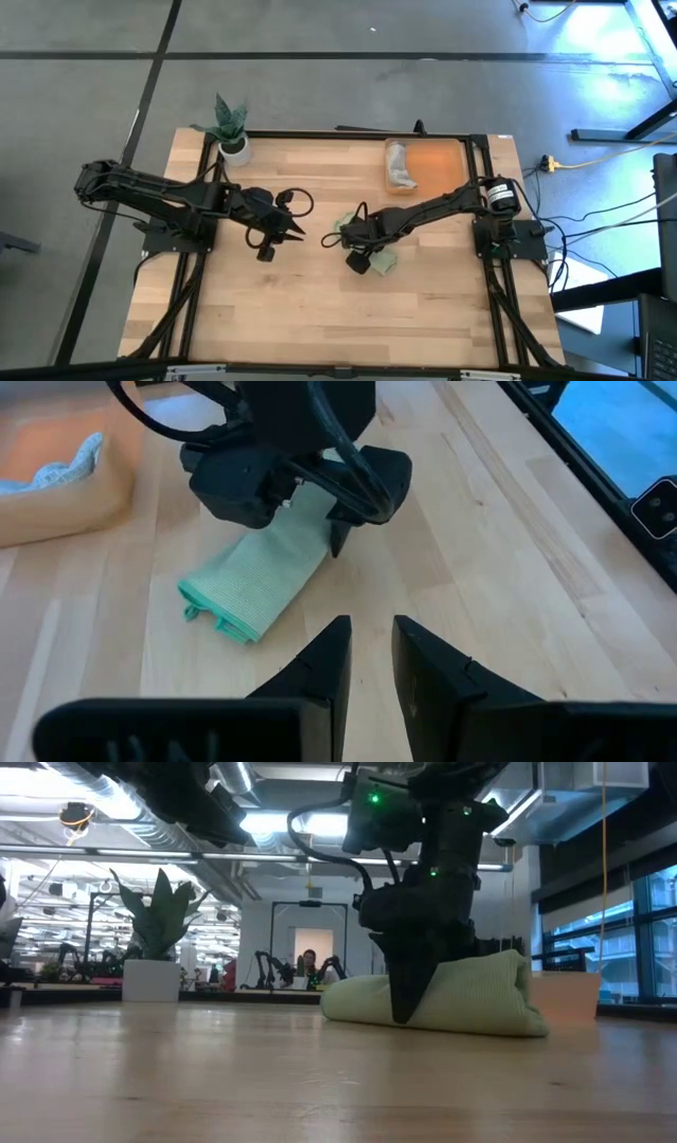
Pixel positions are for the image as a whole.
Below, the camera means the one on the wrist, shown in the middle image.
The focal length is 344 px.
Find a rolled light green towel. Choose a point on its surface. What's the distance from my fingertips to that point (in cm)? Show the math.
Where the fingertips would meet: pixel (373, 634), depth ≈ 11.0 cm
Rolled light green towel: pixel (259, 572), depth ≈ 28.4 cm
Ahead = object depth - fingertip depth = 28.4 - 11.0 = 17.4 cm
Right of the fingertips ≈ -7.8 cm
Down from the fingertips ≈ -2.2 cm
Distance = sqrt(ahead^2 + right^2 + down^2) = sqrt(17.4^2 + (-7.8)^2 + (-2.2)^2) = 19.2 cm
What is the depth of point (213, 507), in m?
0.230
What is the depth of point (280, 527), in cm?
29.8
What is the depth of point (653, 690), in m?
0.266
